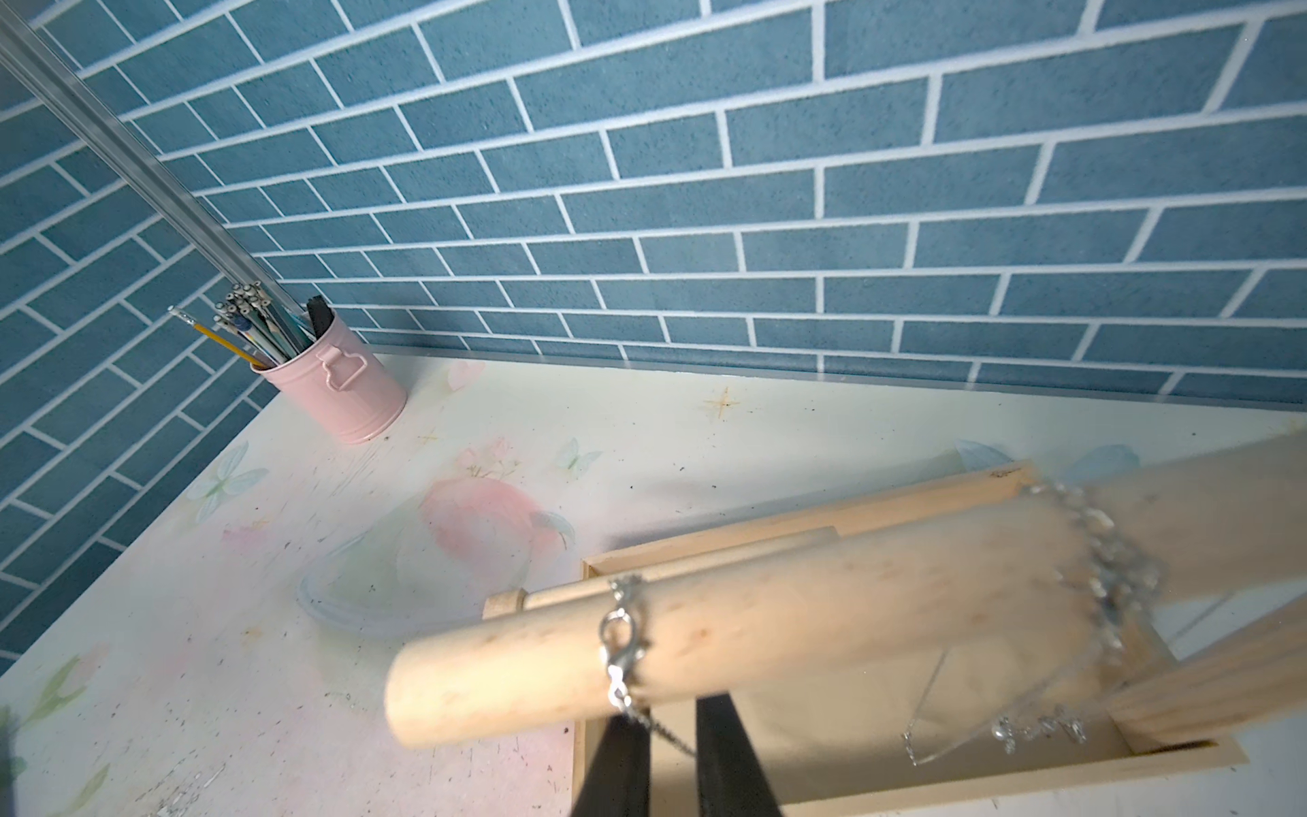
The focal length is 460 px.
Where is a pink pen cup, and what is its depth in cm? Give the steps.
Pixel: (342, 387)
Edges: (305, 351), (378, 434)
Apparent span = sqrt((378 - 305)^2 + (434 - 351)^2) = 111 px
Real span ≈ 11.3 cm
Distance = focal length * real span / apparent span = 460 * 11.3 / 111 = 46.8 cm
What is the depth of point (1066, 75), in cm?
24.3
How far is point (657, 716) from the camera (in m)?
0.292
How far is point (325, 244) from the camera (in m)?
0.564
